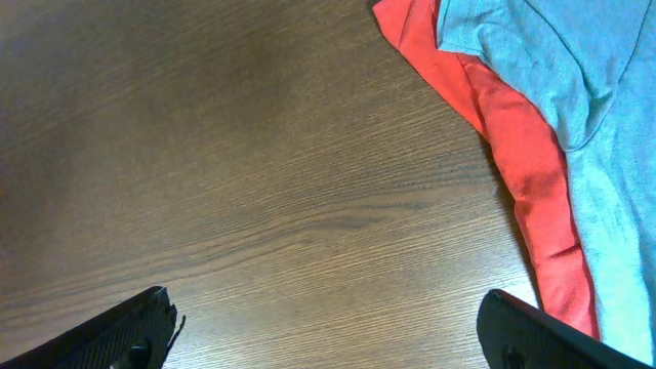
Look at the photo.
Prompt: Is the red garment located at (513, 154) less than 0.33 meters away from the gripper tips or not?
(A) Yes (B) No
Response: (A) Yes

